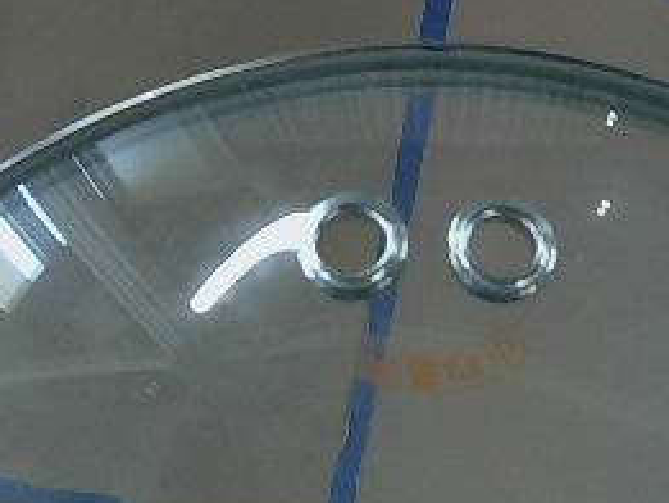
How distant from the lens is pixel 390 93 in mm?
204

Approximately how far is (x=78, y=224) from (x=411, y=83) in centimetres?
6.3

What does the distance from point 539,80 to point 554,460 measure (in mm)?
291

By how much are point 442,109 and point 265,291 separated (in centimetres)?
5.8

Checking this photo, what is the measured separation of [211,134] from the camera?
0.682 ft

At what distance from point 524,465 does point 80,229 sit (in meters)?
0.291

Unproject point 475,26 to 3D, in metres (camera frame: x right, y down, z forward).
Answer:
(0.054, -0.085, 0.459)

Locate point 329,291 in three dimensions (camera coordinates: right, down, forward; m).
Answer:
(-0.001, 0.008, 0.245)

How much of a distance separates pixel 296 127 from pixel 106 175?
34mm

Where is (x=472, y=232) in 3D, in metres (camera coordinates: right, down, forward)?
(0.028, -0.004, 0.239)

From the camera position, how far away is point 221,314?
0.797 ft

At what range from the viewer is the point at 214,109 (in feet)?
0.670

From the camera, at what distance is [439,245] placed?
24.3cm

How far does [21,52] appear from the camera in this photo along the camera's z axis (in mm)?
442

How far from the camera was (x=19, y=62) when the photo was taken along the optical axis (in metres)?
0.443

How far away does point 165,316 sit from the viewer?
23.7 cm

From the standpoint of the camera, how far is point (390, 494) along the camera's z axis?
1.498 ft
